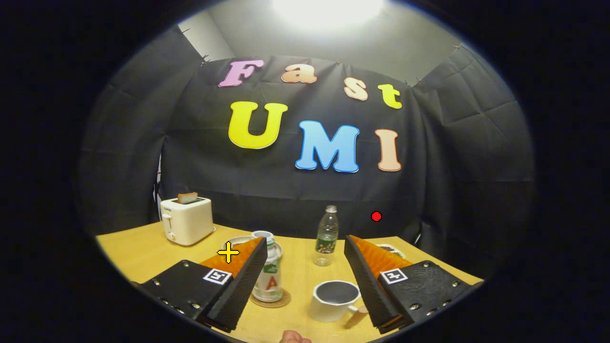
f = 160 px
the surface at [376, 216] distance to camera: 83.7 cm
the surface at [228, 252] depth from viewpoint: 10.0 cm
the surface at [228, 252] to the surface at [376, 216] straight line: 88.9 cm
